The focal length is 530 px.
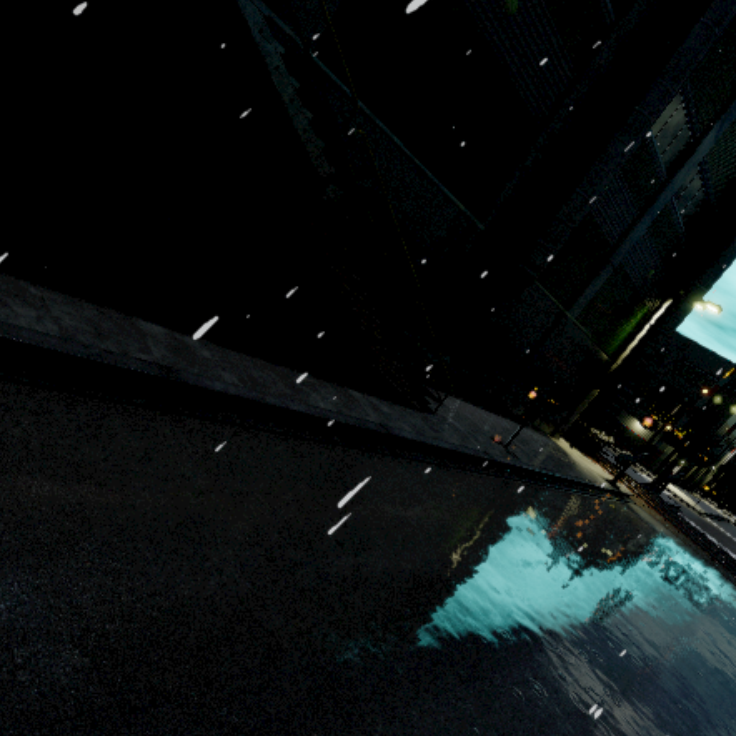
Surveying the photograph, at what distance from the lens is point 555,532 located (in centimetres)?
1302

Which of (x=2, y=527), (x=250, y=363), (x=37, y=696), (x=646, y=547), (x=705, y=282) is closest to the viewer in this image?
(x=37, y=696)

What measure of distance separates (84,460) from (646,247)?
2366 centimetres

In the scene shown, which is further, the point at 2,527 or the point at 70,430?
the point at 70,430

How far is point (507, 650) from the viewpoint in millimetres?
6577

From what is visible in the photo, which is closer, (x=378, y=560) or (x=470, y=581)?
(x=378, y=560)

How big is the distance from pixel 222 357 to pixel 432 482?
4.80 meters

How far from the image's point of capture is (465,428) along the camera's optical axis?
52.4 feet

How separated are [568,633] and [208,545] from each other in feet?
20.3

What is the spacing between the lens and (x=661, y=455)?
56215 millimetres

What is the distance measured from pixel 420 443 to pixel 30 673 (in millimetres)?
9175

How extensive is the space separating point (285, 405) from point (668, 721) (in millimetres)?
7281

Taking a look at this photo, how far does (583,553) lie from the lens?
12.9 meters

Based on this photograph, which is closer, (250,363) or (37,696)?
(37,696)

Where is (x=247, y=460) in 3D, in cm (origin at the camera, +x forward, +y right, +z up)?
(675, -156, -122)

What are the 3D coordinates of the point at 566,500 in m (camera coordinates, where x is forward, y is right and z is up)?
(17.40, 6.46, -4.39)

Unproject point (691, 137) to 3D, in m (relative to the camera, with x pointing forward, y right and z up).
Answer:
(20.11, 11.71, 8.26)

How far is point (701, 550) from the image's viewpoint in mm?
26474

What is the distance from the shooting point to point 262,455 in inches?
280

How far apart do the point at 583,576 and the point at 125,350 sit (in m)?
10.0

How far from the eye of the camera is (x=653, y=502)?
2970 cm

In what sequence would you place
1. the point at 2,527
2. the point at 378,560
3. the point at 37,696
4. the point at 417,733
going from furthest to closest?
the point at 378,560 > the point at 417,733 > the point at 2,527 > the point at 37,696

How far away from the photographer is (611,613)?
10272 millimetres
